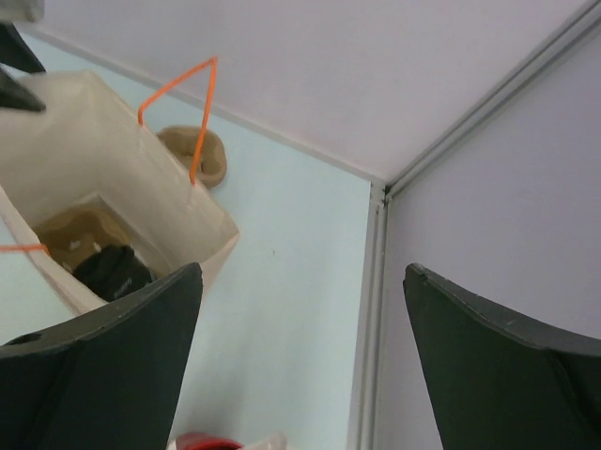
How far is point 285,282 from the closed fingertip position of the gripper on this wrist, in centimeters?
46.2

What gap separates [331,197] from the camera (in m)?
0.726

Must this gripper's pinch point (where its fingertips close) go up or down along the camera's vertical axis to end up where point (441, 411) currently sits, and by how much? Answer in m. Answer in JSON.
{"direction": "down", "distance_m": 0.037}

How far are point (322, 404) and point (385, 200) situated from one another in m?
0.451

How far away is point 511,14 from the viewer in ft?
1.638

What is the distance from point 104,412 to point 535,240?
1.633ft

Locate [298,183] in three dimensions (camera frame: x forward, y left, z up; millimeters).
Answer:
(708, 13, 85)

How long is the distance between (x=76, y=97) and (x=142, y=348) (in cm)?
33.6

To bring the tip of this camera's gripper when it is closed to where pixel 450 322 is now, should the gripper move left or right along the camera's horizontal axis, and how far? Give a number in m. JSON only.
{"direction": "right", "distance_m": 0.041}

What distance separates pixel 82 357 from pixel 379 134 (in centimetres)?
70.6

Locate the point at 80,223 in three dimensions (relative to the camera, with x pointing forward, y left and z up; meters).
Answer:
(0.493, 0.304, 0.005)

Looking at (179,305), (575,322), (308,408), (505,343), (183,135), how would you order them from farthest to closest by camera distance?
(183,135)
(308,408)
(575,322)
(179,305)
(505,343)

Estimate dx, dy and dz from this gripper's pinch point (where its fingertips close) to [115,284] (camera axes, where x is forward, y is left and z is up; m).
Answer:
(0.238, 0.200, -0.044)

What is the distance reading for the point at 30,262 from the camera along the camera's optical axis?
0.472 metres

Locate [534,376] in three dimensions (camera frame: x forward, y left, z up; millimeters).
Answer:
(63, -40, -26)

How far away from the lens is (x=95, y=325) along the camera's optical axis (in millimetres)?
83

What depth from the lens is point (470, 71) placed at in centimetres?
57.8

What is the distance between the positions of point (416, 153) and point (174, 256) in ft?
1.694

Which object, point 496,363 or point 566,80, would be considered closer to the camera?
point 496,363

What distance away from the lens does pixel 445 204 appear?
643 millimetres

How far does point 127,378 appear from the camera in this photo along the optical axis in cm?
8.6

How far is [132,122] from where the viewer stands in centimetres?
34.1

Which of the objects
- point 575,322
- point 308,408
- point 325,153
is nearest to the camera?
point 575,322

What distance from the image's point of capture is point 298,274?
0.621 meters

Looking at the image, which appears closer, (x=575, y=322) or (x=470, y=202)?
(x=575, y=322)

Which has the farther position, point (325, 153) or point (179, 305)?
point (325, 153)

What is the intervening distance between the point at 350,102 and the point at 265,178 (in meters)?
0.208
